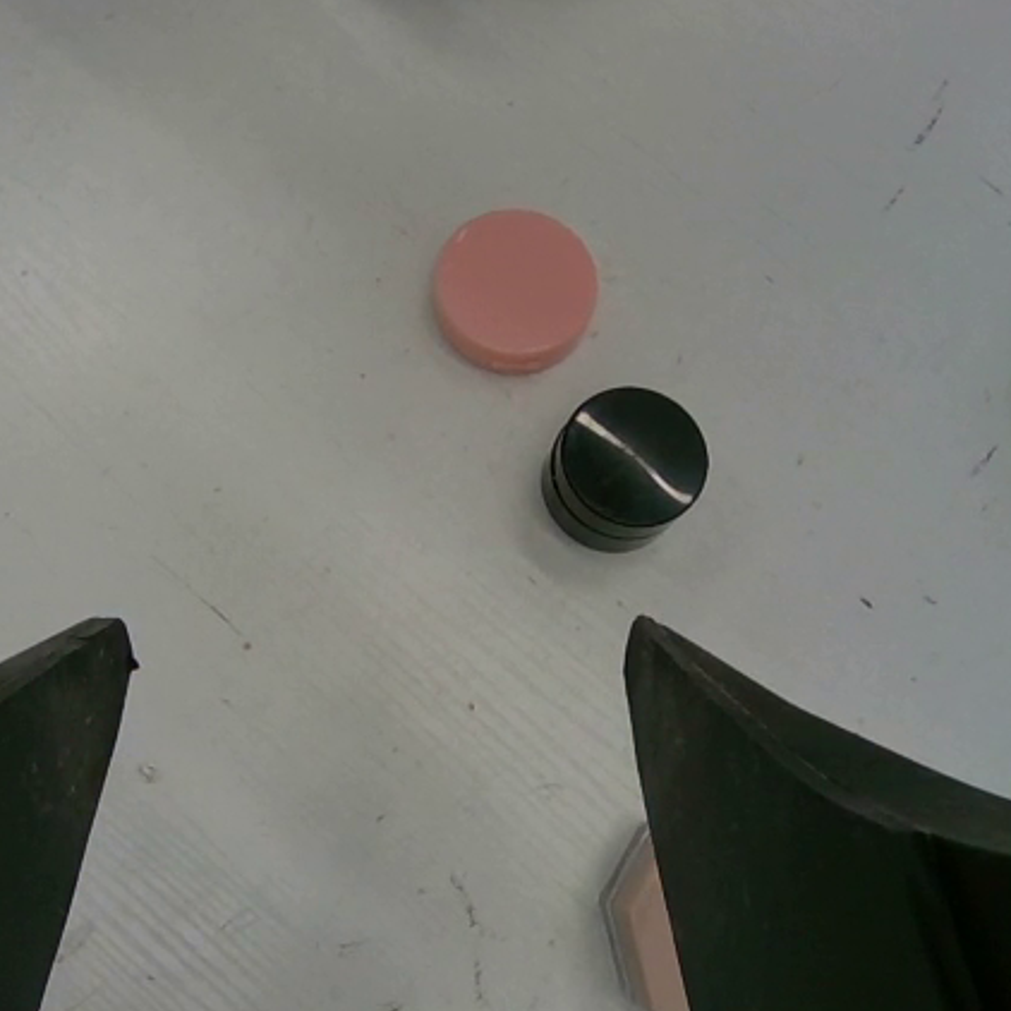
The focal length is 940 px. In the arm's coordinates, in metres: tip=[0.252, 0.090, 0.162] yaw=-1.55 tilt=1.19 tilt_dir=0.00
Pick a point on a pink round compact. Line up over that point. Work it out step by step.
Pink round compact: pixel (518, 288)
Where the gripper would land: (370, 734)
Offset right in the image ≈ 0.046 m
Offset up in the image ≈ 0.144 m
Image right, in the arm's axes = (cos(yaw), sin(yaw)) = (cos(-1.55), sin(-1.55)) = (0.021, -1.000)
Image up, in the arm's axes = (-sin(yaw), cos(yaw)) = (1.000, 0.021)
Move = offset right × image right + offset up × image up = 0.046 × (0.021, -1.000) + 0.144 × (1.000, 0.021) = (0.145, -0.043) m
Target = tip + move = (0.252, 0.090) + (0.145, -0.043) = (0.397, 0.047) m
Length of the move = √(0.145² + (-0.043)²) = 0.151 m
Lined up to begin with (within 0.02 m)? 0.151 ≥ 0.02, so no
